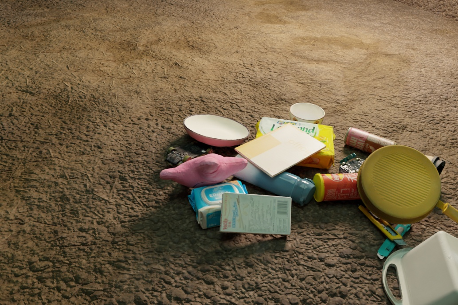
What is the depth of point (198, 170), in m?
0.943
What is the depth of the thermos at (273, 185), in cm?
103.1
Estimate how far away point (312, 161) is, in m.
1.136
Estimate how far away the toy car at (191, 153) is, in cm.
109.8
